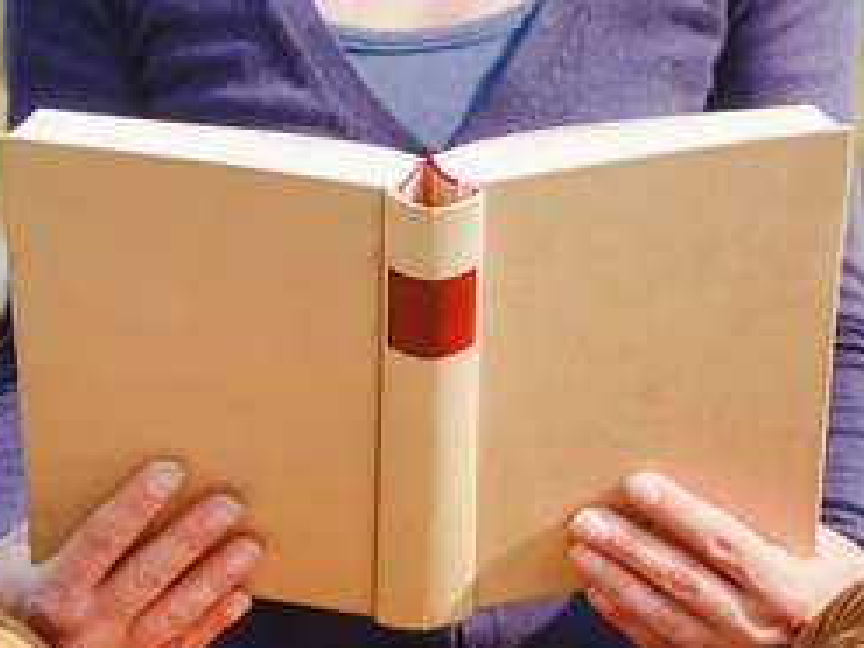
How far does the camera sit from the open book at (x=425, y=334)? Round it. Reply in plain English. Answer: It's about 160 cm away.
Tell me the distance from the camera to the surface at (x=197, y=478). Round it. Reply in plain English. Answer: Somewhere near 166 cm.
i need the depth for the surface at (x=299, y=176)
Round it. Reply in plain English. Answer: 159 cm or so.
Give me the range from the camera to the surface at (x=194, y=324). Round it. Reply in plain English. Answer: It's 164 cm away.
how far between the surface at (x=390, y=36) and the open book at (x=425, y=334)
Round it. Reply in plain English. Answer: About 32 cm.
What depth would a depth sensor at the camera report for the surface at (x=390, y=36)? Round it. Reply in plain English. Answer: I'd say 186 cm.
